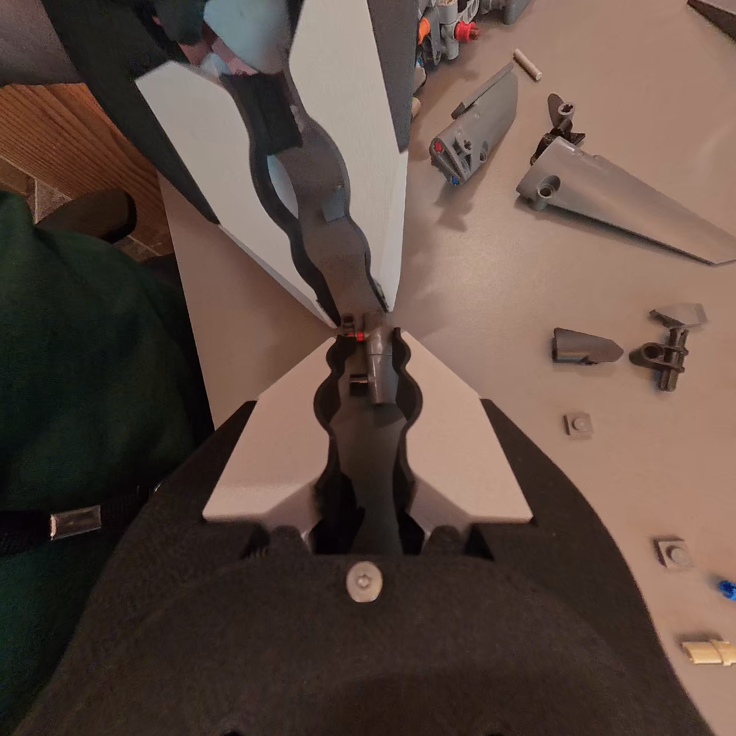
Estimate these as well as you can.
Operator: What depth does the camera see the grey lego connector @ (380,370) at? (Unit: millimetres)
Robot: 144
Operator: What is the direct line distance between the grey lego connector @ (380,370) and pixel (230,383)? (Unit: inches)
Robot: 4
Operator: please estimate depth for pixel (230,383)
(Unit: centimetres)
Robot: 18
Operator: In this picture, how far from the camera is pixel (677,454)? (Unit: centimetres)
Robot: 11
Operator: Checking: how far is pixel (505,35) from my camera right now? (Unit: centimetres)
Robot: 18
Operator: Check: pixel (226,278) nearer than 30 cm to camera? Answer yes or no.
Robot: yes
